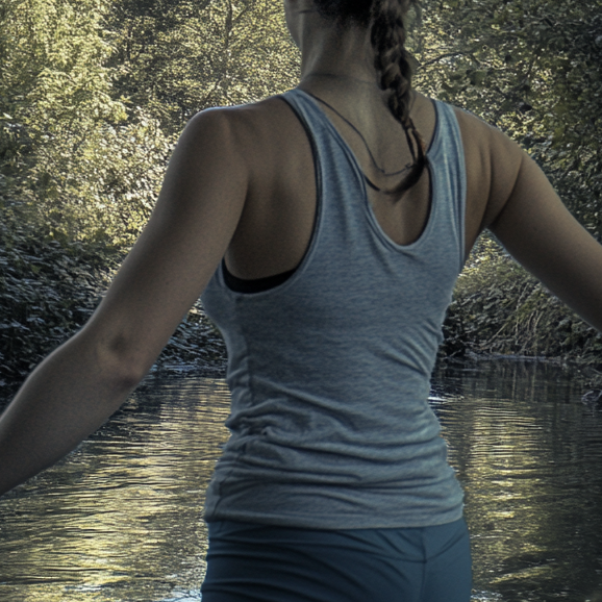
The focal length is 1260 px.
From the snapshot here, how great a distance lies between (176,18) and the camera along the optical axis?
131 feet

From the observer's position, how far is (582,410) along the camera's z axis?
13.0m

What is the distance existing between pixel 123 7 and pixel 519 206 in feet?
129

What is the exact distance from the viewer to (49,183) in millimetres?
21261

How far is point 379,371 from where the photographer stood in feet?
5.35

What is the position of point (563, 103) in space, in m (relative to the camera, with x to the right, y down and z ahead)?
(2.86, -2.14, 13.60)

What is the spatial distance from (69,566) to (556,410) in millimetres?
7881

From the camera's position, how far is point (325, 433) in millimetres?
1588

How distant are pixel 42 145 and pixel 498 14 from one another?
10225mm

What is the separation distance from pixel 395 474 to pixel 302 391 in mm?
168

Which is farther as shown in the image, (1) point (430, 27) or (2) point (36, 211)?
(1) point (430, 27)

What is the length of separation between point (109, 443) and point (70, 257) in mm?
7136

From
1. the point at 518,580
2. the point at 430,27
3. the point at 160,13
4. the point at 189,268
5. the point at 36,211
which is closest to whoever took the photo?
the point at 189,268

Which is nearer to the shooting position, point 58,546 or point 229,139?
point 229,139

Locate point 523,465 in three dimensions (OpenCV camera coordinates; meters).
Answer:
(1.63, 1.20, 9.35)

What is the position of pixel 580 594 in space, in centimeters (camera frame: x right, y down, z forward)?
(122, 127, 559)

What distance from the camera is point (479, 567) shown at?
611 cm

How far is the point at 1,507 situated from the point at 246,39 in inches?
1396

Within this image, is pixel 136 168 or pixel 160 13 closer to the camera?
pixel 136 168

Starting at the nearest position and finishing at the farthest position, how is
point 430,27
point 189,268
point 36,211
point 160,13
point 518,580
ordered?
1. point 189,268
2. point 518,580
3. point 36,211
4. point 430,27
5. point 160,13

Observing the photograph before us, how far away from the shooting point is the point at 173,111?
41257 millimetres

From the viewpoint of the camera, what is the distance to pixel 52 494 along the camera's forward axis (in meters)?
7.98

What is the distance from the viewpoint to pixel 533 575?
5.93 metres
